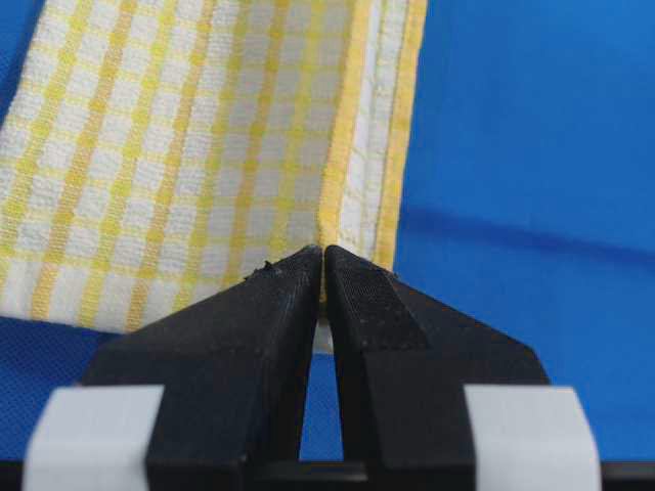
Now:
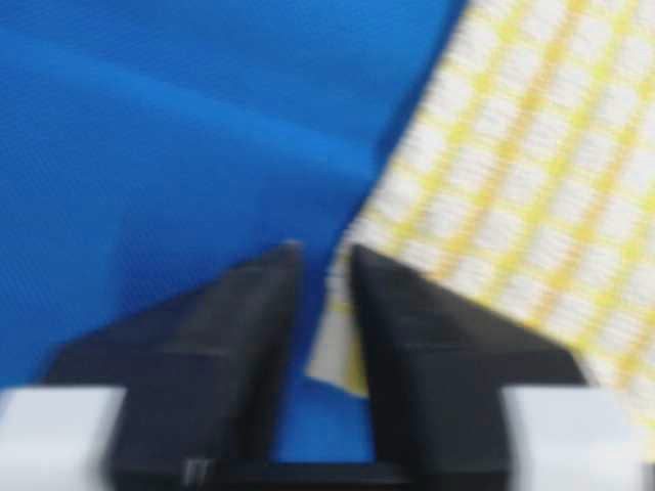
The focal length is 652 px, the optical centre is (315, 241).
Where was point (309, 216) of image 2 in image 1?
out of view
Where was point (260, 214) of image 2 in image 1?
out of view
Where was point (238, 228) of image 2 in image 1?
out of view
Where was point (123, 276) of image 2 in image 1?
out of view
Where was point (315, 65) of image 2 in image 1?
out of view
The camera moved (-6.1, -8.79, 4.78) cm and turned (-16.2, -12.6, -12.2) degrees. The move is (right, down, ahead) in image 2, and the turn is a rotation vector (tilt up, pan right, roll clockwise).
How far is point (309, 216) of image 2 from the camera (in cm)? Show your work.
Match in image 1: out of view, so can't triangulate
Estimated depth ≈ 15.3 cm
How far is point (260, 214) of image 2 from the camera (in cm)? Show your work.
Match in image 1: out of view, so can't triangulate
Estimated depth ≈ 15.3 cm
